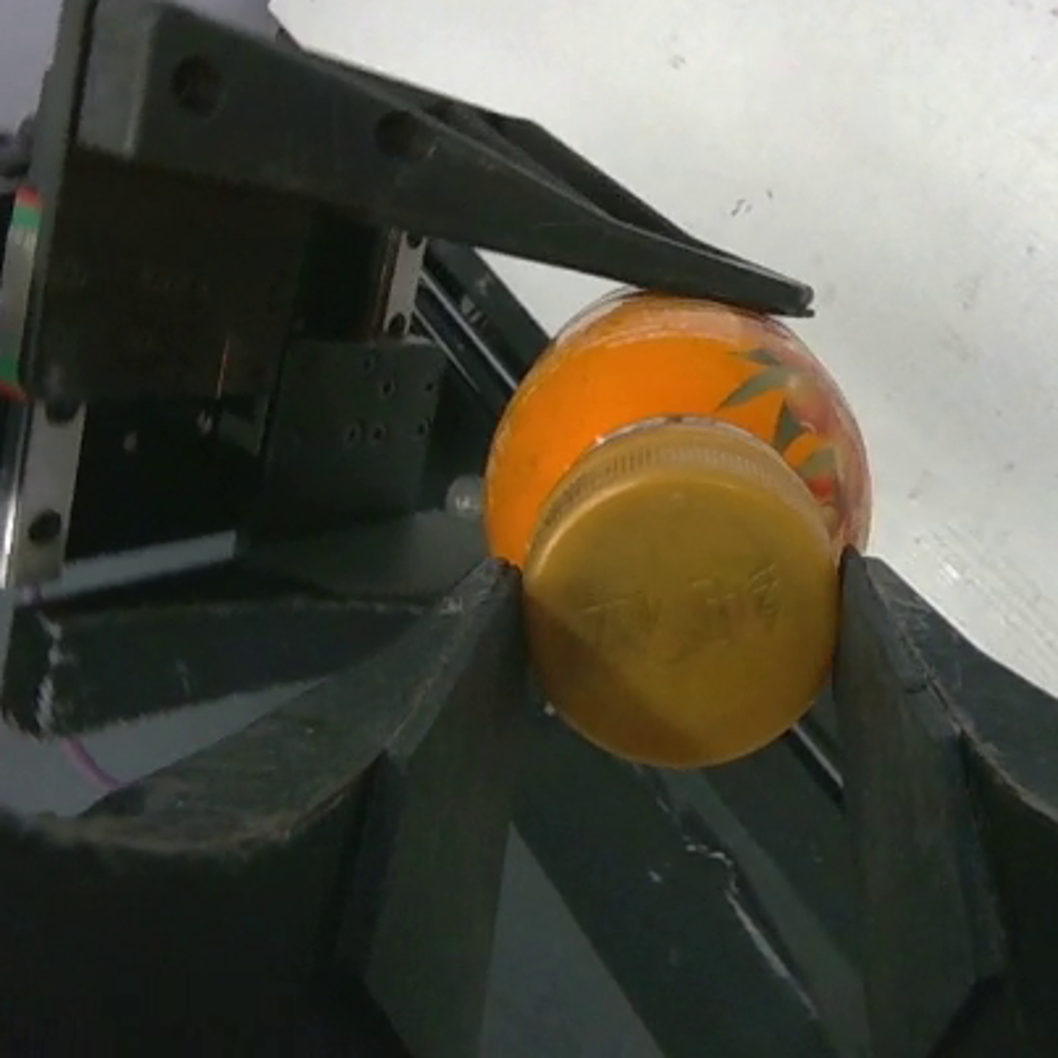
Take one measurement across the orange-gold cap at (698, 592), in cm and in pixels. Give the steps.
True span ≈ 3.6 cm
Opposite edges: (523, 592), (836, 592)
Span in the image = 836 - 523 = 313 px
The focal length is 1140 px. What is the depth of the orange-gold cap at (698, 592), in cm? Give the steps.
Depth = focal length × true span / span in the image = 1140 × 3.6 / 313 = 13.1 cm
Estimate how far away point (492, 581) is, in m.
0.129
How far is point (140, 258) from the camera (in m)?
0.172
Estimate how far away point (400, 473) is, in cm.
24.4
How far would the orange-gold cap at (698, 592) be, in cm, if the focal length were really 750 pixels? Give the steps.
Depth = focal length × true span / span in the image = 750 × 3.6 / 313 = 8.6 cm
